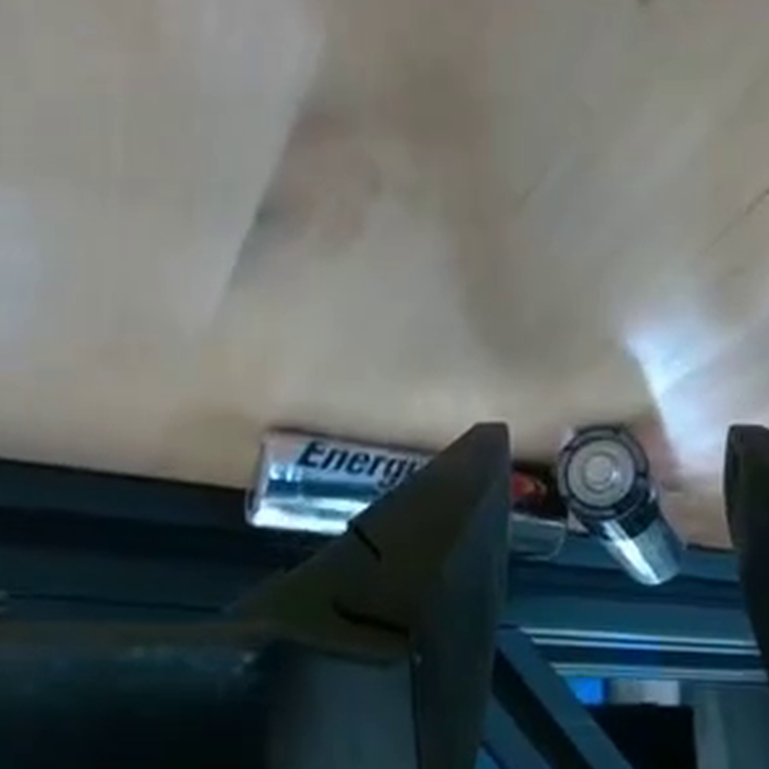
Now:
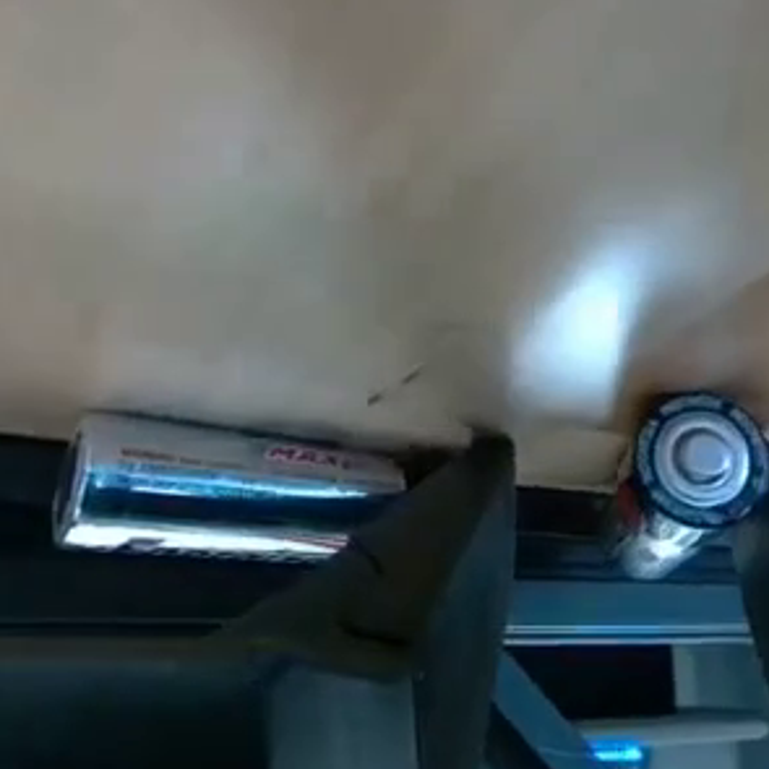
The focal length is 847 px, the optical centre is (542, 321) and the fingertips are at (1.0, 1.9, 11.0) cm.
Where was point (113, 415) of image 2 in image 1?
[292, 433]
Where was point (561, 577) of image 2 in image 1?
[585, 585]
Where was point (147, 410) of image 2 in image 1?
[319, 429]
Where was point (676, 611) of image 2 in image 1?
[691, 625]
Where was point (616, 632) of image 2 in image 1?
[636, 639]
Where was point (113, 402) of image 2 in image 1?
[292, 421]
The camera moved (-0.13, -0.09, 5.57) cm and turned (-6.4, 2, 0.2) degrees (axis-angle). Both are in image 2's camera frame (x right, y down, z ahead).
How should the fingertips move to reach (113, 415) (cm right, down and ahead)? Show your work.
In image 1: (292, 433)
Lens distortion: small
Corrected for the turn = (292, 433) rotated by (6.4, -2, -0.2) degrees = (262, 339)
Disparity in x = 262 - 113 = 149 px
Pixels from centre = 262 - 542 = -280 px
Depth = (focal length · move right - pixels from centre · move ahead) / disparity = (847 · (-0.13) - (-280) · 5.57) / 149 = (-110.11 - (-1559.6)) / 149 = 1449.49 / 149 = 9.7 cm
Right of the camera = (x - centre x) · depth / focal length = (113 - 542) · 9.7 / 847 = -4.9 cm
Down from the camera = (y - centre y) · depth / focal length = (415 - 321) · 9.7 / 847 = 1.1 cm
Offset = (right, down, depth) - fingertips = (-4.9, 1.1, 9.7) - (1.0, 1.9, 11.0) = (-5.9, -0.8, -1.3) cm
If I closed now, would that point be between the fingertips? no
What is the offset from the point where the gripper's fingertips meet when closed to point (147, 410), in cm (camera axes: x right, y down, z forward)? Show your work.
In image 1: (319, 429)
Lens distortion: small
Corrected for the turn = (319, 429) rotated by (6.4, -2, -0.2) degrees = (289, 335)
Disparity in x = 289 - 147 = 142 px
Pixels from centre = 289 - 542 = -253 px
Depth = (focal length · move right - pixels from centre · move ahead) / disparity = (847 · (-0.13) - (-253) · 5.57) / 142 = (-110.11 - (-1409.21)) / 142 = 1299.1 / 142 = 9.1 cm
Right of the camera = (x - centre x) · depth / focal length = (147 - 542) · 9.1 / 847 = -4.2 cm
Down from the camera = (y - centre y) · depth / focal length = (410 - 321) · 9.1 / 847 = 1.0 cm
Offset = (right, down, depth) - fingertips = (-4.2, 1.0, 9.1) - (1.0, 1.9, 11.0) = (-5.2, -0.9, -1.9) cm
If I closed now, would that point be between the fingertips? no
